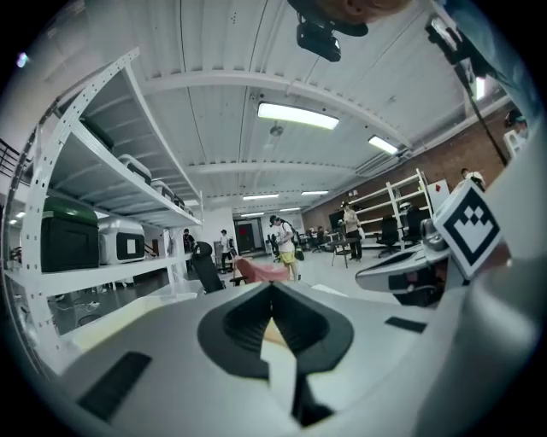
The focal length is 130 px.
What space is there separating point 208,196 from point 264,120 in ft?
10.994

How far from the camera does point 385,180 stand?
3462 millimetres

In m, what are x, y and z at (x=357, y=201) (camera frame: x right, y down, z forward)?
(3.133, -0.679, 4.220)

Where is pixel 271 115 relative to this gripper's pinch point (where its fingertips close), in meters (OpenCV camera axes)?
(-0.022, -1.330, 1.219)

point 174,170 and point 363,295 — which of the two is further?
point 363,295

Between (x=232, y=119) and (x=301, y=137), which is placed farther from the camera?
(x=301, y=137)

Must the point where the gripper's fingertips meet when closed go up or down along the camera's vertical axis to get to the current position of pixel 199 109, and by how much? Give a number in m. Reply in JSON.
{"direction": "up", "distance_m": 1.548}

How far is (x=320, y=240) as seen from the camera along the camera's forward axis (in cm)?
531.1

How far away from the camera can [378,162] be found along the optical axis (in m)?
3.139

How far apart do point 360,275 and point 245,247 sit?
5178 millimetres

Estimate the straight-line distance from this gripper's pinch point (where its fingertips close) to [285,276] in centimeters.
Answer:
186.6

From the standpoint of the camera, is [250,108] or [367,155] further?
[367,155]

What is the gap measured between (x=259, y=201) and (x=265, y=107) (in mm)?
3900

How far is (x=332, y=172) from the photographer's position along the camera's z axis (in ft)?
11.952

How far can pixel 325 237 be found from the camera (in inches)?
210.94

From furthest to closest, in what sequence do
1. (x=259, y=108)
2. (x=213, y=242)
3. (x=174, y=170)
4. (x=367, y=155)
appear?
1. (x=213, y=242)
2. (x=367, y=155)
3. (x=259, y=108)
4. (x=174, y=170)

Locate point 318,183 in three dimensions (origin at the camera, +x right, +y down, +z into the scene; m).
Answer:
(1.724, -1.372, 4.602)

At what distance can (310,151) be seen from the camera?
2.753 metres

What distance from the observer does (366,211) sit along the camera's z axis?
4.057m

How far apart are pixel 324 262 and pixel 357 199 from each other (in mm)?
2672

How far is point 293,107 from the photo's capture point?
124.7 centimetres

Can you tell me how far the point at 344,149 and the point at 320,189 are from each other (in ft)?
7.320

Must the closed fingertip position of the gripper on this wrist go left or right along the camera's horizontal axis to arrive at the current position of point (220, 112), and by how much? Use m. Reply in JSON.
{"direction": "left", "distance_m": 0.737}

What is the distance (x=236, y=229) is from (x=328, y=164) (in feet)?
13.192

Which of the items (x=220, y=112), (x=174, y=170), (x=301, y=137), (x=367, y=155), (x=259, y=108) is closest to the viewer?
(x=174, y=170)

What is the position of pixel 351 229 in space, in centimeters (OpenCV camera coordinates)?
(219.7, 27.3, 324.7)

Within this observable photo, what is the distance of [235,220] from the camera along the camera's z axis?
5.069 metres
